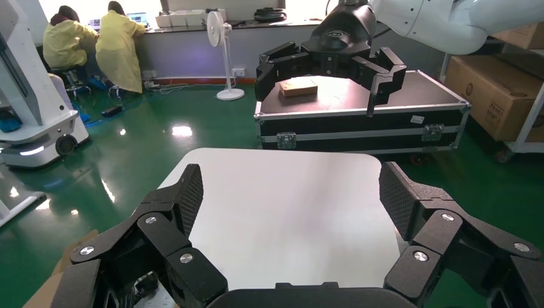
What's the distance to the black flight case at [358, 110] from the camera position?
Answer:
1.64 m.
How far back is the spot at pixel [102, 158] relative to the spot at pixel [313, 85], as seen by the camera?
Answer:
0.30 m.
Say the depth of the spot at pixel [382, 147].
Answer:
1.77 m.
